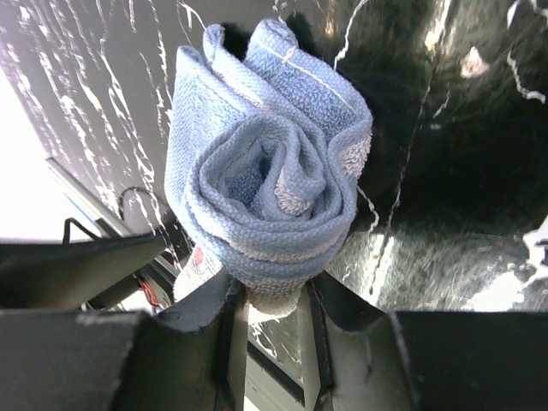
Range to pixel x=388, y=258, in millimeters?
135 millimeters.
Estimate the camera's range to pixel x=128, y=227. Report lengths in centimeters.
41.7 centimeters.
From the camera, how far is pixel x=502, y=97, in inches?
3.2 inches.
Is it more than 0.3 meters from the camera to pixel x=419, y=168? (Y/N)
N.
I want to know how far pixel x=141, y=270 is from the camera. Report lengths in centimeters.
45.1 centimeters.
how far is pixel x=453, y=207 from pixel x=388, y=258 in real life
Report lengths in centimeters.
3.8 centimeters.
